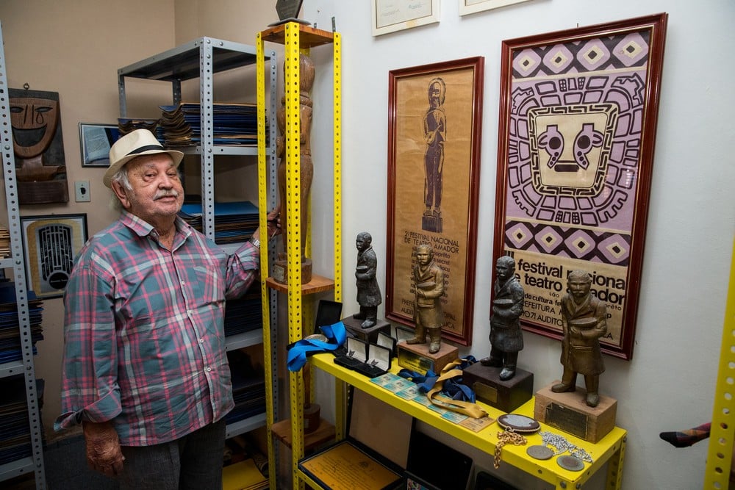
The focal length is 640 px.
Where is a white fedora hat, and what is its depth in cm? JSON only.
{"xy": [134, 150], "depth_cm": 207.9}
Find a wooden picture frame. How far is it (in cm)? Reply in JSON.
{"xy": [578, 166], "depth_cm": 175.8}
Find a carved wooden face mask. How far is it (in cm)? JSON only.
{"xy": [33, 125], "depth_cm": 311.0}
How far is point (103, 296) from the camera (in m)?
1.958
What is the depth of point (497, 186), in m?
1.936
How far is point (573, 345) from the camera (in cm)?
168.1
